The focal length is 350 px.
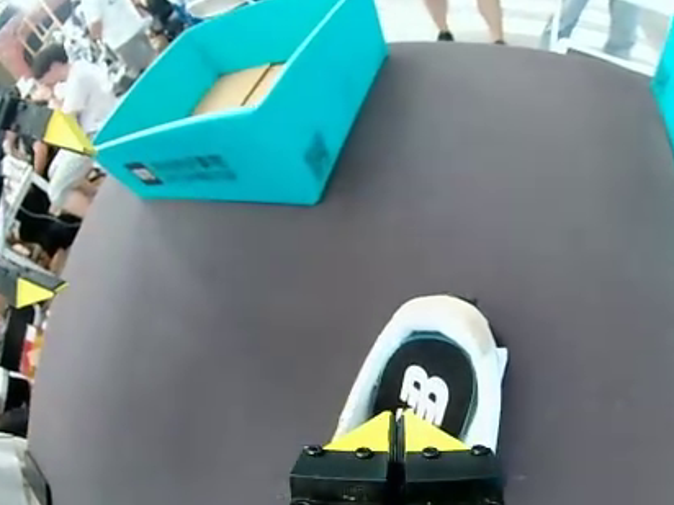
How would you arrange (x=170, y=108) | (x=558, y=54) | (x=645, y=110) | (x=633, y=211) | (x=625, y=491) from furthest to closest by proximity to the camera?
(x=170, y=108), (x=558, y=54), (x=645, y=110), (x=633, y=211), (x=625, y=491)

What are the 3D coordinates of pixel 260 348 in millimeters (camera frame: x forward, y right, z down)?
(320, -76, 91)

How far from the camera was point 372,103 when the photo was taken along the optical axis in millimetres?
421

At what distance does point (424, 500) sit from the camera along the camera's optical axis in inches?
2.47

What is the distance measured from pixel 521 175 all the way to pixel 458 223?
8.7cm

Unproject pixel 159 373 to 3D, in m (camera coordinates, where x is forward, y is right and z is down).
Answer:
(0.354, -0.217, 0.134)

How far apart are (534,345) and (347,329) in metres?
0.160

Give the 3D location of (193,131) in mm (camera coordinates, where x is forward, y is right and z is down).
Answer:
(300, -142, -118)

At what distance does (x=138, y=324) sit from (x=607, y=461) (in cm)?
53.6

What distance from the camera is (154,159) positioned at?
37.4cm

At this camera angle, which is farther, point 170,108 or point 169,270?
point 170,108

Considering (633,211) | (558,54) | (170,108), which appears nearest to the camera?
(633,211)

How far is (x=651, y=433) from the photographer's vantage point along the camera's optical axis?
16.1 cm

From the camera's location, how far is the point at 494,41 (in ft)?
5.194

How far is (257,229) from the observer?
387 mm

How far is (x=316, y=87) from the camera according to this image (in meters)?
0.322

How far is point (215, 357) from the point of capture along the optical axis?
1.098 feet

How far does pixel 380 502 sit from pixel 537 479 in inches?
8.69

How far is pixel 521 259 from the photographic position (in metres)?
0.271

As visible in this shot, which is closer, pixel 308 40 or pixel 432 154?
pixel 308 40

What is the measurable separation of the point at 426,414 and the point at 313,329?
147mm

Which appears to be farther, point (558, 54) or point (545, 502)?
point (558, 54)

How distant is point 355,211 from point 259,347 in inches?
6.51
